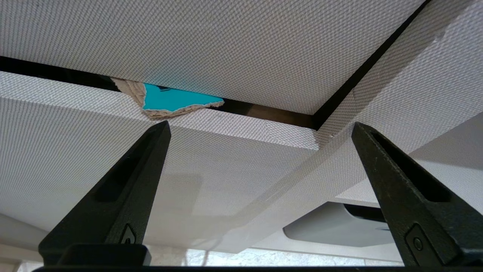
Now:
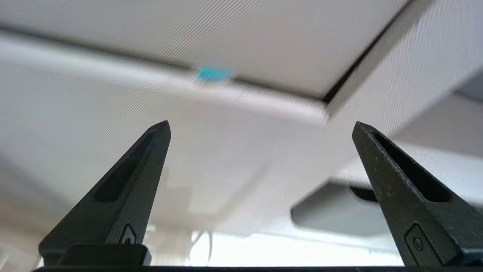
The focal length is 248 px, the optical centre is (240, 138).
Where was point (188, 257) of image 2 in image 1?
out of view
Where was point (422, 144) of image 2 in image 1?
[420, 156]
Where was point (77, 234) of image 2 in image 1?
on the gripper
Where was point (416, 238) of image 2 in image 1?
on the gripper
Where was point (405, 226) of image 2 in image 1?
on the gripper
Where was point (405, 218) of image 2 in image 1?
on the gripper
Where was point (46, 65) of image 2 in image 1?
out of view
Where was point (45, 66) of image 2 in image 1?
out of view
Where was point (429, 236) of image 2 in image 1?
on the gripper
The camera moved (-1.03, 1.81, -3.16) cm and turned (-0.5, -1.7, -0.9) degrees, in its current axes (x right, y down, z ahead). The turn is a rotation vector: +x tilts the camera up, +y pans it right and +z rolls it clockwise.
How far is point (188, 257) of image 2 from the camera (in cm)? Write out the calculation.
Match in image 1: out of view, so can't triangulate
Depth ≈ 62.8 cm
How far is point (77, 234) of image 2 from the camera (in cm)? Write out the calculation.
Match in image 1: it moves with the camera, so can't triangulate
Depth ≈ 6.6 cm
